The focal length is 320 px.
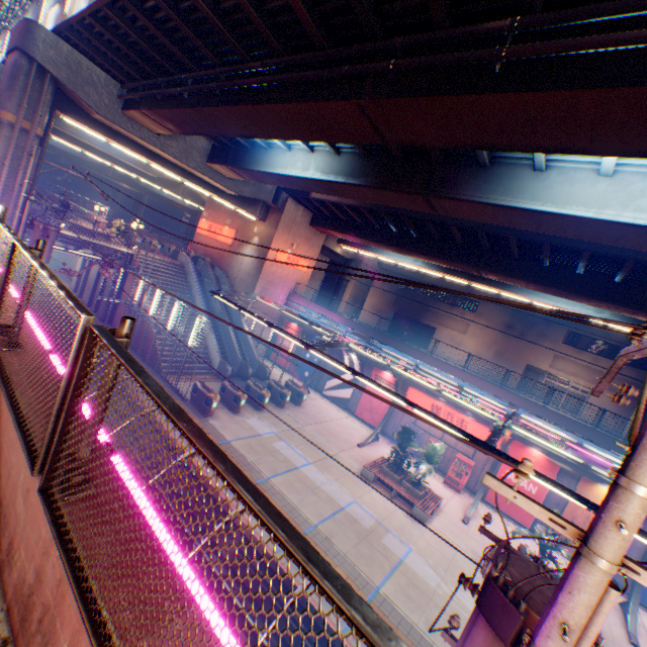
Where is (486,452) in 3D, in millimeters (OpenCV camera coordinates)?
(1378, 1088, 2730)

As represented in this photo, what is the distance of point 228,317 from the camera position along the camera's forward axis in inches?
1081

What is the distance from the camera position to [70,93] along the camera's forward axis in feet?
54.5

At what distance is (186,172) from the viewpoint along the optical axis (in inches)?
903

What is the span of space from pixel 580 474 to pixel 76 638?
23.6 m

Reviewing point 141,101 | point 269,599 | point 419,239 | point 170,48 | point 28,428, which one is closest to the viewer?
point 28,428

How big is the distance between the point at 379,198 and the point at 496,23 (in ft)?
30.2

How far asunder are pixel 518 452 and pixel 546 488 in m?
2.24

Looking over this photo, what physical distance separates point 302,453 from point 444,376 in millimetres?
8703

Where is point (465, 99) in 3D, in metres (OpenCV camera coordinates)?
(3.06, -4.83, 6.98)

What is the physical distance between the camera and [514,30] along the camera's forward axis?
618 cm

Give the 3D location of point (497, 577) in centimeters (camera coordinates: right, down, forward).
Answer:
(156, 228, 290)

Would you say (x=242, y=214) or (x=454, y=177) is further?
(x=242, y=214)

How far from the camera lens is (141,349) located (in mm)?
22094

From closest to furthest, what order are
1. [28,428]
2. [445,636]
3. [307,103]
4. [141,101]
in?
[28,428], [445,636], [307,103], [141,101]

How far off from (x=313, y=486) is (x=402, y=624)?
6184 millimetres

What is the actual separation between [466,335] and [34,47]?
44.0 m

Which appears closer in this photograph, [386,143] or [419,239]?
[386,143]

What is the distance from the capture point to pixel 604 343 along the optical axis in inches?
1362

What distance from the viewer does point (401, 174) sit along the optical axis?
13586mm

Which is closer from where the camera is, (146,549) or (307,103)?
(146,549)

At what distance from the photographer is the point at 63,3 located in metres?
14.4

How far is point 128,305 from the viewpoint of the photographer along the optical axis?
24109 mm
